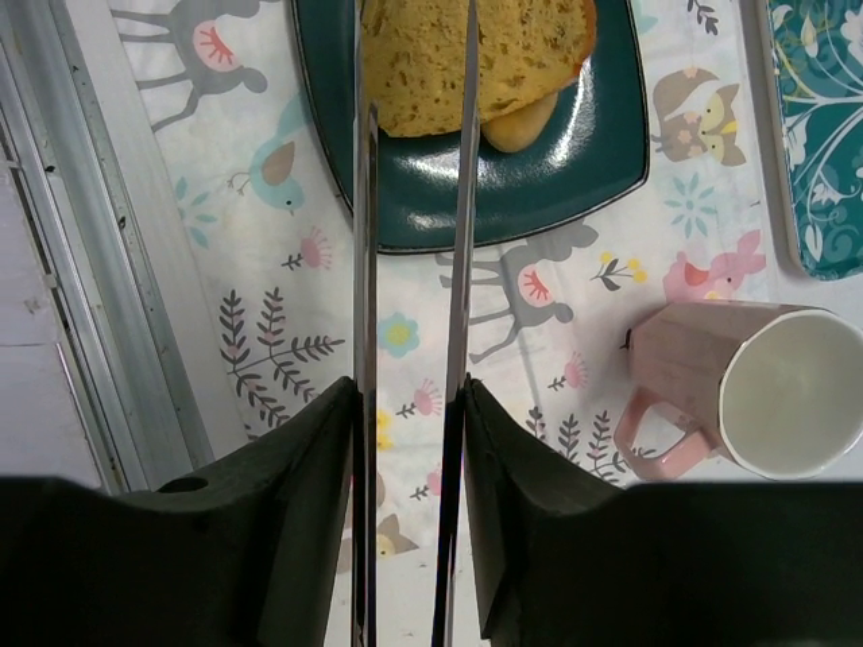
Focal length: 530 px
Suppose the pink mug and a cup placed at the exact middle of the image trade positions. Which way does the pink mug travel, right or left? left
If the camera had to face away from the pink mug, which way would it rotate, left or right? left
